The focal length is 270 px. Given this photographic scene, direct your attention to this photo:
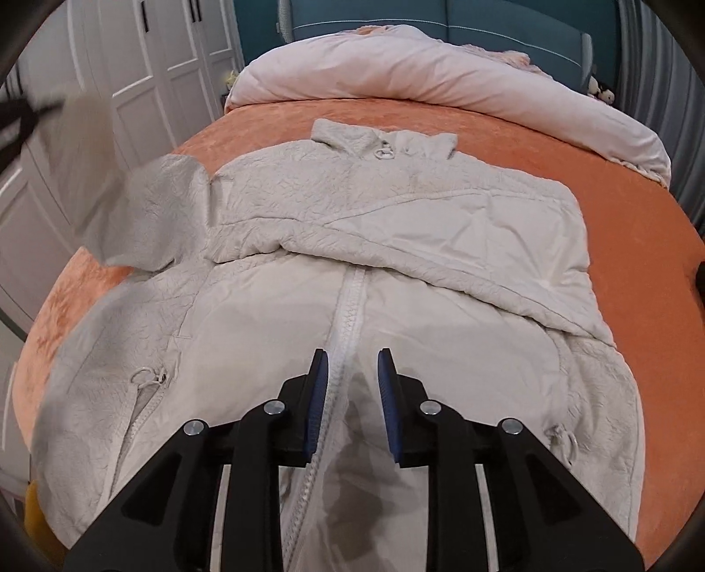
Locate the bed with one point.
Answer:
(639, 185)

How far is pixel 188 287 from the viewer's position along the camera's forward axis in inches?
9.20

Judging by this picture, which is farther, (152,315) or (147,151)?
(147,151)

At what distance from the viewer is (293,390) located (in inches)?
3.60

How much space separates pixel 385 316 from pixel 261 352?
0.292 feet

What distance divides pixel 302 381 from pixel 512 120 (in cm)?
75.9

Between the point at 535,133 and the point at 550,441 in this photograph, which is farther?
the point at 535,133

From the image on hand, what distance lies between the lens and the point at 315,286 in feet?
0.699

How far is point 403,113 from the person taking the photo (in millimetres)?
525

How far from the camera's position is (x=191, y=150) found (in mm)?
496

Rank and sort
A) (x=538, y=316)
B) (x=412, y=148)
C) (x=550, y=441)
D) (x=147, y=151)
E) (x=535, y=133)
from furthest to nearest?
1. (x=147, y=151)
2. (x=535, y=133)
3. (x=412, y=148)
4. (x=538, y=316)
5. (x=550, y=441)

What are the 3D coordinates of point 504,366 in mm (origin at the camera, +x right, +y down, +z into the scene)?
(101, 53, 158)

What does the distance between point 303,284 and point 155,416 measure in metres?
0.161

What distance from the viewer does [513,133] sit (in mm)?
466

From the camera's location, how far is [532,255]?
0.224 meters

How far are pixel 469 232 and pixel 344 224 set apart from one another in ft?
0.393

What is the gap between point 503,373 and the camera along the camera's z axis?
155mm

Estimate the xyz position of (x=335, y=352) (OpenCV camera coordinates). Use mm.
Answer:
(-12, 41, 169)
